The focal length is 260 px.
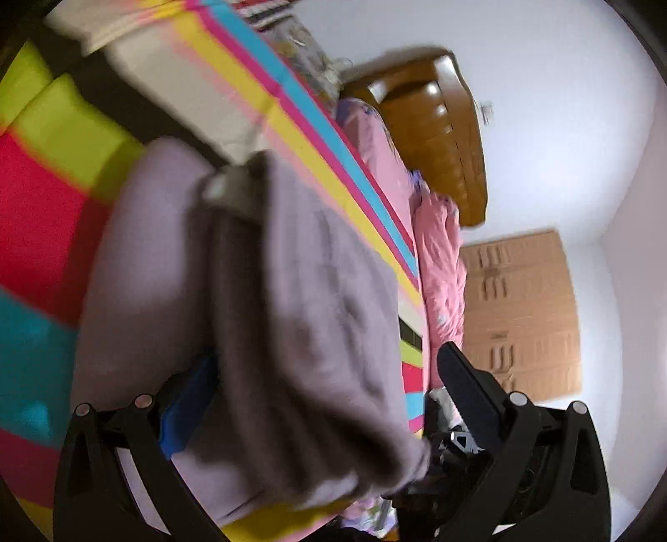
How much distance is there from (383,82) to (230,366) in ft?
4.96

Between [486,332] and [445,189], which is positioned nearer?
[445,189]

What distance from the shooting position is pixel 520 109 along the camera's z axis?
3.700ft

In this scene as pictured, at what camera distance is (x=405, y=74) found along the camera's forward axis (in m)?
1.04

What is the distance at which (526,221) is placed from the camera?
2300mm

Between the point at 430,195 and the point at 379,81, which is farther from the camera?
the point at 430,195

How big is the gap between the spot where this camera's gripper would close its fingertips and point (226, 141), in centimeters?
18.0

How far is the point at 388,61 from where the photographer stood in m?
1.05

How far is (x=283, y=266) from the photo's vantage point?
4.78 inches

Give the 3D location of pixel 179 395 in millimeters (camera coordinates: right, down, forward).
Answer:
(-51, 40, 69)

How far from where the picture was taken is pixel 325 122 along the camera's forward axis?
36.7cm

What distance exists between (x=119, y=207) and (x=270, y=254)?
0.08 meters

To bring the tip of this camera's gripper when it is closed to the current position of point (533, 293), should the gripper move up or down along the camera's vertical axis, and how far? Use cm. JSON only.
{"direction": "down", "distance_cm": 17.5}

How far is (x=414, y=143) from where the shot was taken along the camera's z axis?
1413 millimetres

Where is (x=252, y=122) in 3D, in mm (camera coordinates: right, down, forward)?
(-78, -151, 216)

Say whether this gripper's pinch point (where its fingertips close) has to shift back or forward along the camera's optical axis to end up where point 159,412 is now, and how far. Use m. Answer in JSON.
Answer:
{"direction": "back", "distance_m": 0.071}

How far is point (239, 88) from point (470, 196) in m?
2.22

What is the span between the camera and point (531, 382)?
2.01 m

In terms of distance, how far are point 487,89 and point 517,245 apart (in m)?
2.15

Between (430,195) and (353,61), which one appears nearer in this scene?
(353,61)

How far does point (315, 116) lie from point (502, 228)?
2961mm

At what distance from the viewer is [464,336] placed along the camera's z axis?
2.67 m

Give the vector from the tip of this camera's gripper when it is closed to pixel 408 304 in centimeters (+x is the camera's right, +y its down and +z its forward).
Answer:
(18.2, 3.3, 46.1)

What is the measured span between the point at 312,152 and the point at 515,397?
0.33m

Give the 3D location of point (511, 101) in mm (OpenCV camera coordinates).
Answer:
(1191, -1148, 1103)

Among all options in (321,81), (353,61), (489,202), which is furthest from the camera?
(489,202)

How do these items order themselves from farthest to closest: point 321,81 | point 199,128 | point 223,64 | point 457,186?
point 457,186 → point 321,81 → point 223,64 → point 199,128
